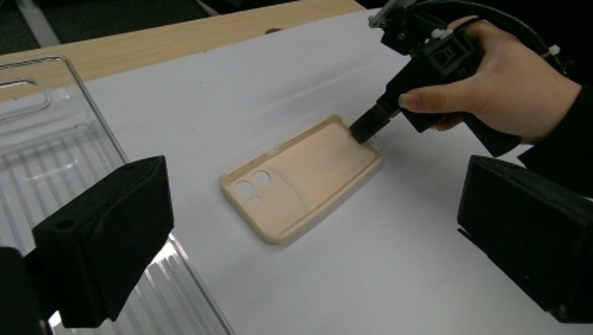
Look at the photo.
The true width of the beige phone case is 8.6 cm.
